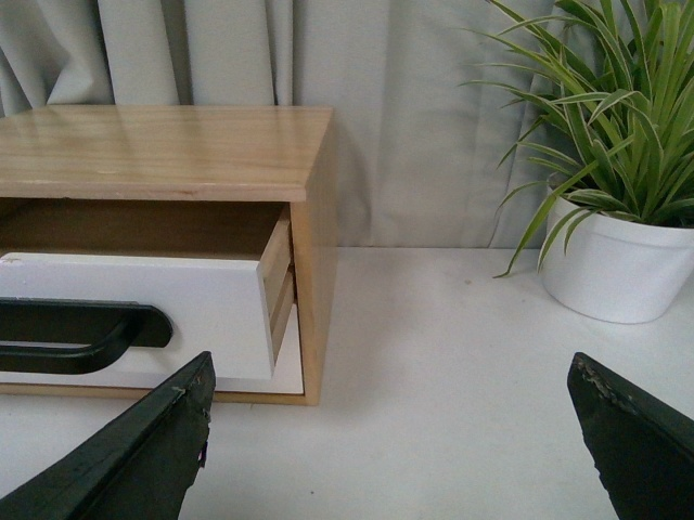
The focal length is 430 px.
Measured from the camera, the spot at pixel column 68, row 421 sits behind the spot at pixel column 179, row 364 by 0.120 m.
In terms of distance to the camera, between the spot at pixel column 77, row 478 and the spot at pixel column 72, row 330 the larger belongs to the spot at pixel column 72, row 330.
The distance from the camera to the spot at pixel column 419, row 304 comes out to 0.527 m.
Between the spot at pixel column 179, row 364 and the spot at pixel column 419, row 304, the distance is 0.331 m.
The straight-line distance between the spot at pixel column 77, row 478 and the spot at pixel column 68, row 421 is 0.387 m.
